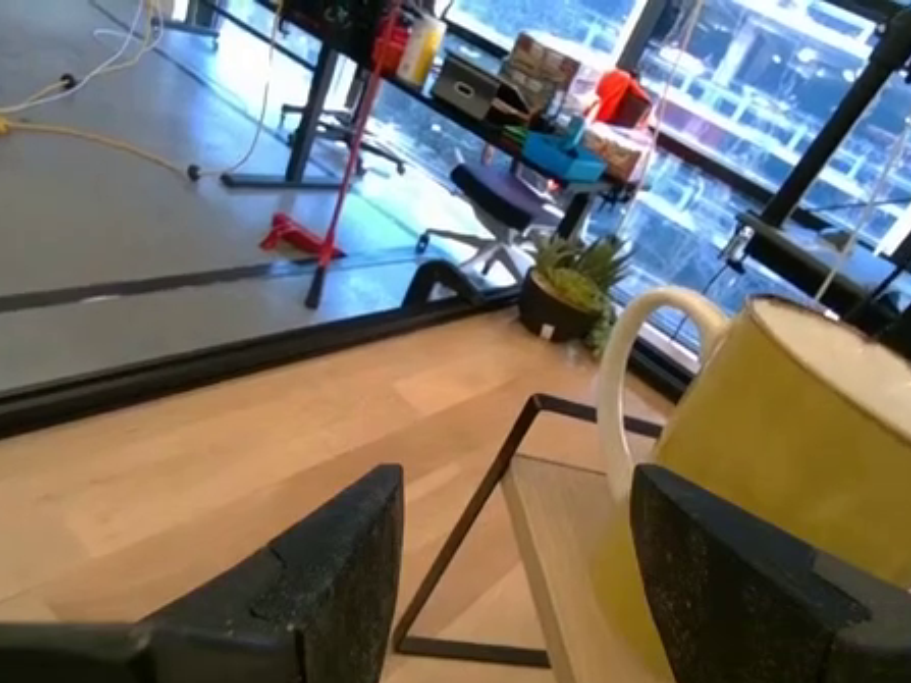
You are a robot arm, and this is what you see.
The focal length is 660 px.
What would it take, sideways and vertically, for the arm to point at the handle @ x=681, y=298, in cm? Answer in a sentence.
To line the gripper up with the handle @ x=681, y=298, it should move 6.0cm to the right and 0.8cm up.
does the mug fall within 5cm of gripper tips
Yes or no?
no
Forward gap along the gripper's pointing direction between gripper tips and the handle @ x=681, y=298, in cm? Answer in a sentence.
Along the tool axis, the handle @ x=681, y=298 sits beyond the tool tip by 10.3cm.
